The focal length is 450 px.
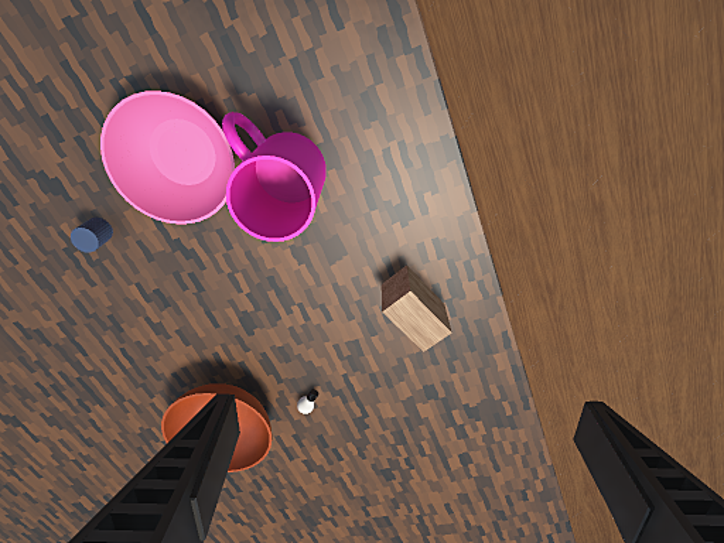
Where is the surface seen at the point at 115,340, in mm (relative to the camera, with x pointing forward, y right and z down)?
(563, -307, 85)

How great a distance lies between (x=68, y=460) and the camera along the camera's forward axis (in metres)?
0.668

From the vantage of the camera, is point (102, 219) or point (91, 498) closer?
point (102, 219)

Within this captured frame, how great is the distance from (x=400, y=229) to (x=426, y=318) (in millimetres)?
99

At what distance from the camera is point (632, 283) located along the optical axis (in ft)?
4.211

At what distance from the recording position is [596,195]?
45.95 inches

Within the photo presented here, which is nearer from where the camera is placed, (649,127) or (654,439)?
(649,127)

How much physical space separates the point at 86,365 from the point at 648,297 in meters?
1.384

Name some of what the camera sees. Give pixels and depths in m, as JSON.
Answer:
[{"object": "cap", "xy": [91, 235], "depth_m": 0.464}, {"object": "mug", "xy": [273, 184], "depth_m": 0.461}, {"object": "bulb", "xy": [307, 402], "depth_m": 0.580}, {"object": "block", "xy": [415, 308], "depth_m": 0.464}, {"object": "bowl", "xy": [167, 157], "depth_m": 0.451}]

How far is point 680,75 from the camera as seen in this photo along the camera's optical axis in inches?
40.62

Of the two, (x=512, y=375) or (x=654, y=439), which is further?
(x=654, y=439)

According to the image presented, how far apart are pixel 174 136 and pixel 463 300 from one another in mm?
353

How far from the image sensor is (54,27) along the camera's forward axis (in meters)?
0.403

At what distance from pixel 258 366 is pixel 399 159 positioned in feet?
1.037

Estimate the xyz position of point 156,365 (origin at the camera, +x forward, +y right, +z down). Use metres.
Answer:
(0.580, -0.264, 0.121)

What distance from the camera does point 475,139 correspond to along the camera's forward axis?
1.108m

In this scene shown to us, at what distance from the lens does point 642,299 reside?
130.6 cm

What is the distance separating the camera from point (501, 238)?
1228 mm
